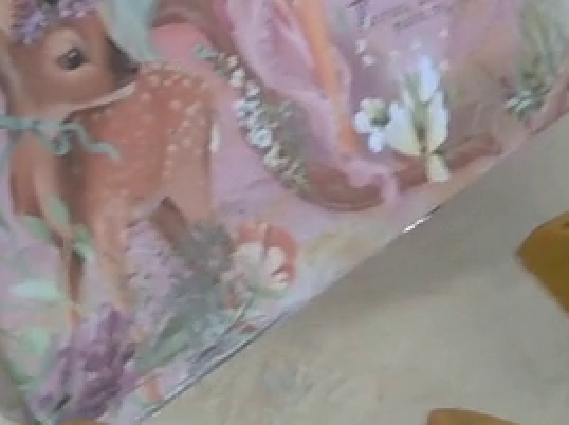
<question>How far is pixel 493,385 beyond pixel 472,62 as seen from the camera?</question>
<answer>around 16.9 cm</answer>
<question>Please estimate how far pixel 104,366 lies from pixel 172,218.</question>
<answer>around 3.0 cm</answer>
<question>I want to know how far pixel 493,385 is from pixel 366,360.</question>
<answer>around 9.7 cm</answer>
